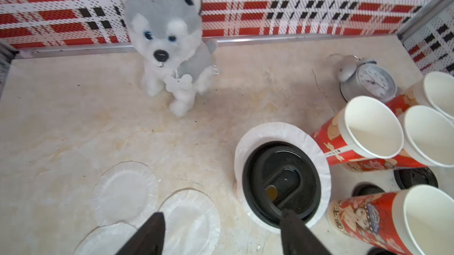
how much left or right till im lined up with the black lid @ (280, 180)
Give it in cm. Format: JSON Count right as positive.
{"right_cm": 6.5}
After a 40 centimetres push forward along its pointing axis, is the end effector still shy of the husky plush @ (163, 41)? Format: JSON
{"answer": false}
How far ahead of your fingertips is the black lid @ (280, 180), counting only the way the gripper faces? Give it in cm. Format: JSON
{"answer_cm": 8.4}
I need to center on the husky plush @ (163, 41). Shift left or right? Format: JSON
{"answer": "left"}
